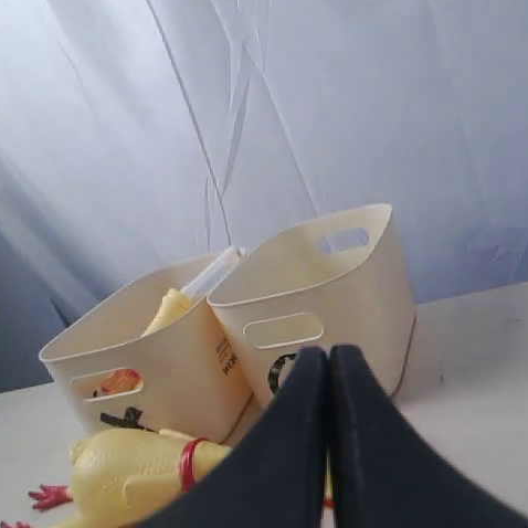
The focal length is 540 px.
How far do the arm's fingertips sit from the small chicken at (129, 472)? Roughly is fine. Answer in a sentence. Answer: Distance from the claw tips to the small chicken at (129, 472) is estimated at 42 cm.
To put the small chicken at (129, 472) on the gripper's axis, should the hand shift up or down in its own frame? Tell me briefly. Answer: Move the gripper down.
